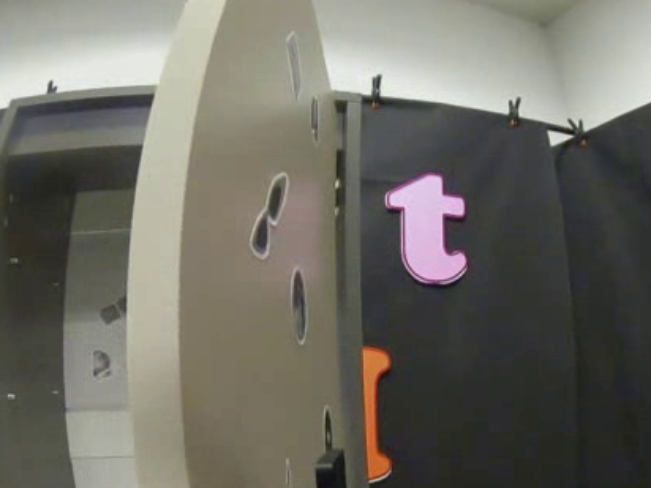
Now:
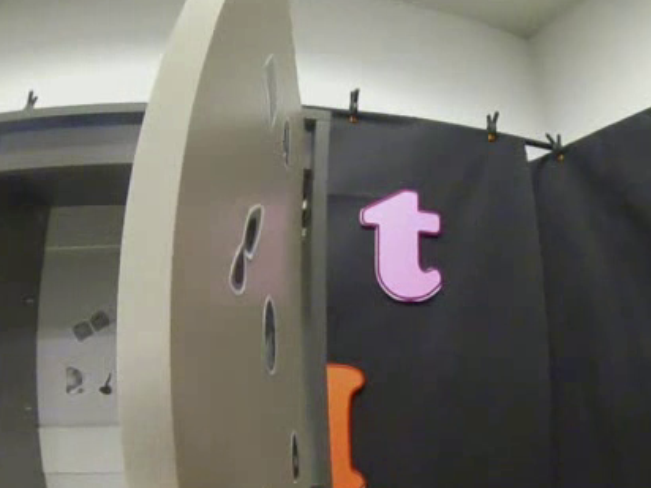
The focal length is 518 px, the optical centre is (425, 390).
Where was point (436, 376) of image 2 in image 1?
[463, 360]
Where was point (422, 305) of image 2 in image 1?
[448, 288]
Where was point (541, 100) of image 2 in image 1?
[561, 86]
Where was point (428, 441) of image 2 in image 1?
[455, 425]
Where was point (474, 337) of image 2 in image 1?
[500, 320]
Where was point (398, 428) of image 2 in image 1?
[426, 411]
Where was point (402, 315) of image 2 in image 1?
[427, 297]
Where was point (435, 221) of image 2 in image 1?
[459, 205]
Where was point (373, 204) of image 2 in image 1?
[398, 188]
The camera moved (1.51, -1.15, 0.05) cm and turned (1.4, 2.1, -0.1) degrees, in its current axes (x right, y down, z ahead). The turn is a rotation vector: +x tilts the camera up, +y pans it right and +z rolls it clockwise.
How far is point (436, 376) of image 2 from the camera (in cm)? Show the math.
In image 1: (463, 360)
Lens distortion: small
With the camera's turn undone = (463, 360) rotated by (-1.4, -2.1, 0.1) degrees = (444, 373)
Disparity in x = 444 - 436 = 8 px, too small to triangulate
Depth by eye ~ 107.5 cm
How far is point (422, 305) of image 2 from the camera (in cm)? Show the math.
In image 1: (448, 288)
Lens distortion: too large to triangulate
Depth by eye ~ 106.9 cm
